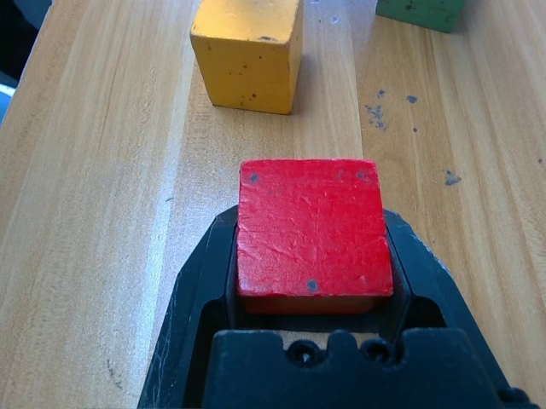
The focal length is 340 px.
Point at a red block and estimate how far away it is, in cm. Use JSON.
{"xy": [313, 249], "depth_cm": 8.9}
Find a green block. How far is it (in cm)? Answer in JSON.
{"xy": [437, 14], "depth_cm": 15.9}
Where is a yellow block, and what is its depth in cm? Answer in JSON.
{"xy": [245, 40], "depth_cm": 11.8}
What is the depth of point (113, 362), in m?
0.12
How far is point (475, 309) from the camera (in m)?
0.12
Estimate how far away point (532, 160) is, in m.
0.14
